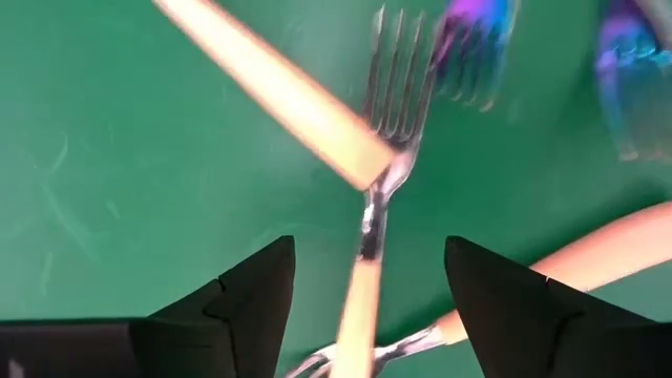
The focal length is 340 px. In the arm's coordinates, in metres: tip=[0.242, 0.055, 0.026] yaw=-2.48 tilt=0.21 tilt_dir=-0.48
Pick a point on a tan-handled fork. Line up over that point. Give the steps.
Tan-handled fork: at (626, 247)
Spot straight below the gripper: (371, 223)
Error right in the picture: about 0.098 m
Error up in the picture: about -0.007 m
Picture right, in the arm's axes = (cos(yaw), sin(yaw)) = (cos(-2.48), sin(-2.48)) = (-0.789, -0.614)
Picture up, in the arm's axes = (-sin(yaw), cos(yaw)) = (0.614, -0.789)
Move = error right * picture right + error up * picture up = 0.098 * (-0.789, -0.614) + (-0.007) * (0.614, -0.789) = (-0.082, -0.055) m
Target = tip + move = (0.242, 0.055) + (-0.082, -0.055) = (0.160, 0.000) m
Distance to move = sqrt((-0.082)^2 + (-0.055)^2) = 0.099 m
Lined up before moving (within 0.02 m)? 0.099 >= 0.02, so no
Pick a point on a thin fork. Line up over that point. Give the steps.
Thin fork: at (347, 357)
Spot straight below the gripper: (371, 223)
Error right in the picture: about -0.010 m
Error up in the picture: about -0.063 m
Picture right, in the arm's axes = (cos(yaw), sin(yaw)) = (cos(-2.48), sin(-2.48)) = (-0.789, -0.614)
Picture up, in the arm's axes = (-sin(yaw), cos(yaw)) = (0.614, -0.789)
Move = error right * picture right + error up * picture up = -0.010 * (-0.789, -0.614) + (-0.063) * (0.614, -0.789) = (-0.031, 0.056) m
Target = tip + move = (0.242, 0.055) + (-0.031, 0.056) = (0.211, 0.111) m
Distance to move = sqrt((-0.031)^2 + 0.056^2) = 0.064 m
Lined up before moving (within 0.02 m)? 0.064 >= 0.02, so no
